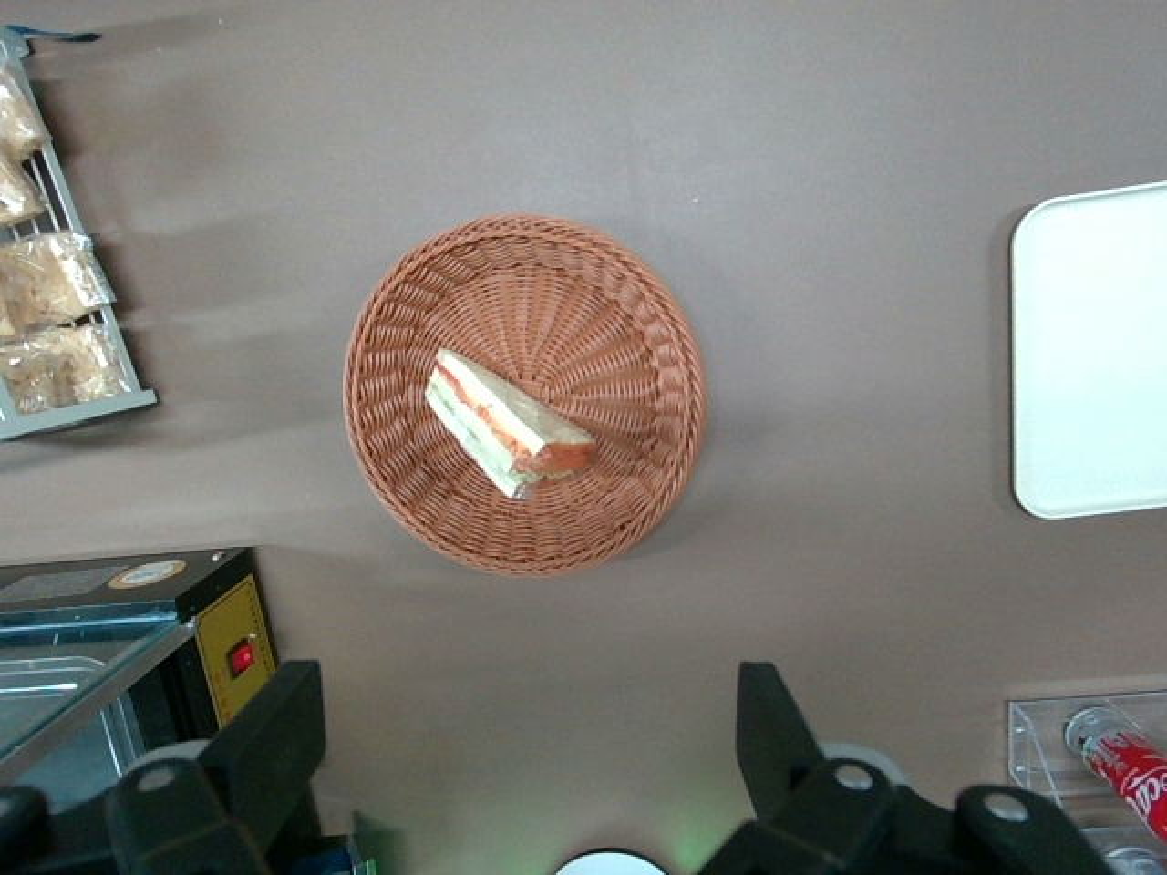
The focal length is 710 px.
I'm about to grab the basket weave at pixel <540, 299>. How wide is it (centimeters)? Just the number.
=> 28.9
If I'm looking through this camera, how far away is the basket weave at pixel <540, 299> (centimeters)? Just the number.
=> 58.7
